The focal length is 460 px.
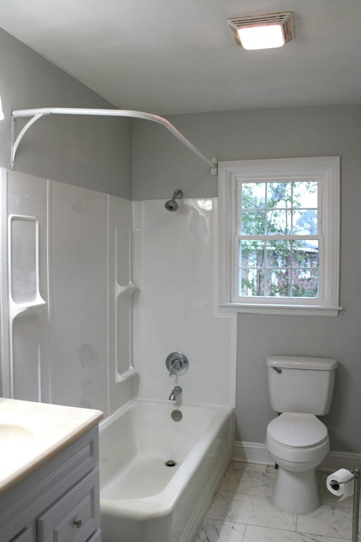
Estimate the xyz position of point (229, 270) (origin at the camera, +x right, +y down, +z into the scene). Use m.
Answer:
(0.36, 0.00, 3.33)

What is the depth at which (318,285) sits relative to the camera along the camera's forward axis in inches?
127

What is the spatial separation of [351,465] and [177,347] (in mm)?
1428

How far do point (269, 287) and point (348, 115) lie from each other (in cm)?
128

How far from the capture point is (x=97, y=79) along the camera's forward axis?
2.63 metres

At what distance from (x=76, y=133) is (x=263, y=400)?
218 centimetres

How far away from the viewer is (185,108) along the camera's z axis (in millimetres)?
3213

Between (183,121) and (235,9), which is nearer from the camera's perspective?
(235,9)

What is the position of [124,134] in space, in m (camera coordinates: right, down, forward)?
(-0.40, -0.97, 3.30)

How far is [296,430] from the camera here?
275 cm

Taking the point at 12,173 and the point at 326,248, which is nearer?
the point at 12,173

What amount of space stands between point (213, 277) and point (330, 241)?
844 mm

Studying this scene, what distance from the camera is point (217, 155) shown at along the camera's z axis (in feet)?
10.8

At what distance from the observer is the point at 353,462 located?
312cm

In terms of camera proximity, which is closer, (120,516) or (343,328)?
(120,516)

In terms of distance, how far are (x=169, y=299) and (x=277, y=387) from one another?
99cm

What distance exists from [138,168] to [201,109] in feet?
2.05

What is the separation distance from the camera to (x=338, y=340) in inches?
123

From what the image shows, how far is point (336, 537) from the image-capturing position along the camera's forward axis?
2423 millimetres

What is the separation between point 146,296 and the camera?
3455 millimetres

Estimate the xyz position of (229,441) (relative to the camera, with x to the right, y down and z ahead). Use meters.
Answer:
(0.34, 1.20, 3.26)
